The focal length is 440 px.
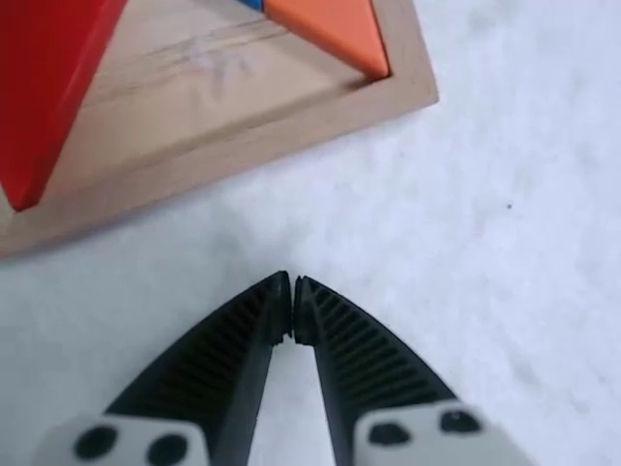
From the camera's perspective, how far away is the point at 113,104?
135 mm

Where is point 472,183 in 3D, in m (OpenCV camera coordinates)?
(0.053, -0.017, 0.152)

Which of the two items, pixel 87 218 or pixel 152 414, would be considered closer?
pixel 152 414

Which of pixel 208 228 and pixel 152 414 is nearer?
pixel 152 414

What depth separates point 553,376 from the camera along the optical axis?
0.16 m

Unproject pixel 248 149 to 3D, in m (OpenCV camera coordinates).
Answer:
(-0.021, -0.025, 0.130)

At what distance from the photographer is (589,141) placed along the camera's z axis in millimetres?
154

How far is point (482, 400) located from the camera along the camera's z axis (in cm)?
15.5

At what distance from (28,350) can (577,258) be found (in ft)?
0.62

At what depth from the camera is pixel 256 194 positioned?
145 millimetres

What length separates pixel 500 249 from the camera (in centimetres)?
15.3

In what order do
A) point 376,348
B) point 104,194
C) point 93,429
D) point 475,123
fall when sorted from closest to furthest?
point 93,429 < point 376,348 < point 104,194 < point 475,123

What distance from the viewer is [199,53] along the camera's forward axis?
0.447 ft

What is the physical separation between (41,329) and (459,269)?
0.14 metres

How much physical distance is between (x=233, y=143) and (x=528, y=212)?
10.3 cm

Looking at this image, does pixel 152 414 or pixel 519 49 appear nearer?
pixel 152 414

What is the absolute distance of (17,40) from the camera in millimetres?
125

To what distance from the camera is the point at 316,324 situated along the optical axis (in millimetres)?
110

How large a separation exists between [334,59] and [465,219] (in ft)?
0.23

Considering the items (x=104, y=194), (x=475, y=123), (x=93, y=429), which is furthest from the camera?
(x=475, y=123)

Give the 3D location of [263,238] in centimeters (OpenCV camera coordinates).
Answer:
(-1.9, 0.2, 14.6)

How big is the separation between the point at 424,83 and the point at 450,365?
9.5 centimetres

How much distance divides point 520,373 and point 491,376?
0.42 inches
